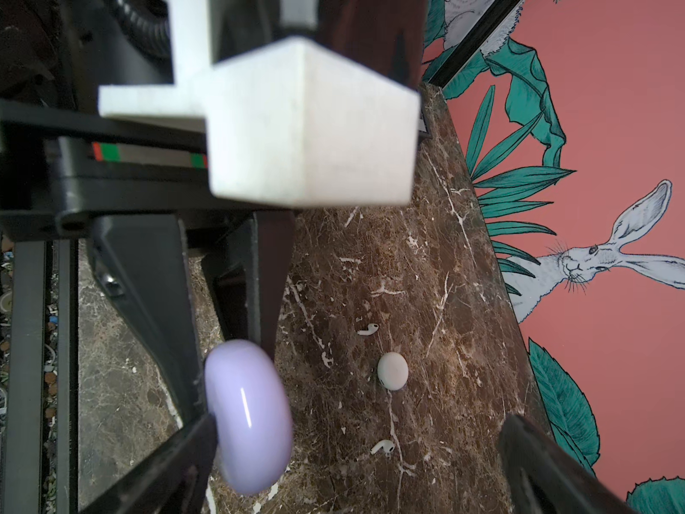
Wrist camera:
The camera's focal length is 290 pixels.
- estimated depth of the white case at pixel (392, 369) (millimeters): 410
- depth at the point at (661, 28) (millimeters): 439
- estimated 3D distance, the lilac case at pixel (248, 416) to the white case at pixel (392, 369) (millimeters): 350
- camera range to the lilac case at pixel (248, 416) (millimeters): 92
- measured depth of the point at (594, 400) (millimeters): 525
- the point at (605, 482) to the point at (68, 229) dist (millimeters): 828
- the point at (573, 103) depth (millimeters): 543
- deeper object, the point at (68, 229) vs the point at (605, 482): point at (605, 482)
